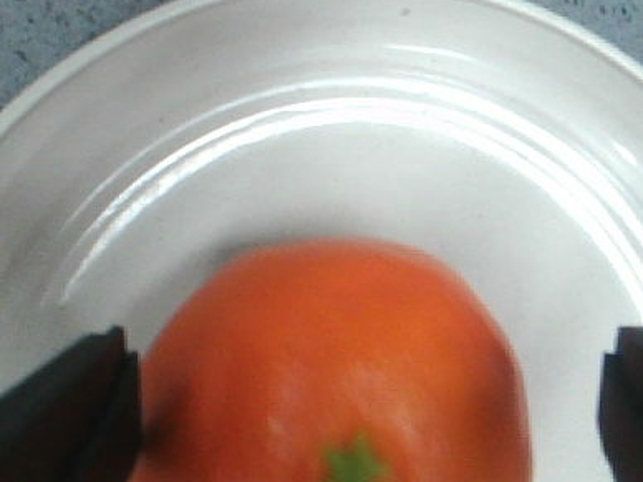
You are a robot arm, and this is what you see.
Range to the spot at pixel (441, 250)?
Maybe 19.2 cm.
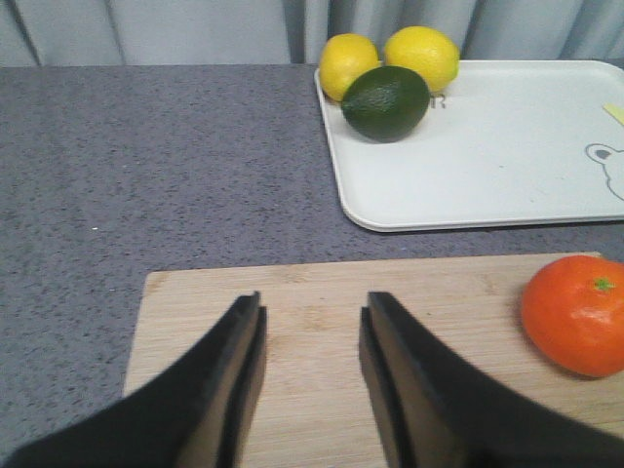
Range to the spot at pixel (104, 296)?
Maybe 33.0 cm.
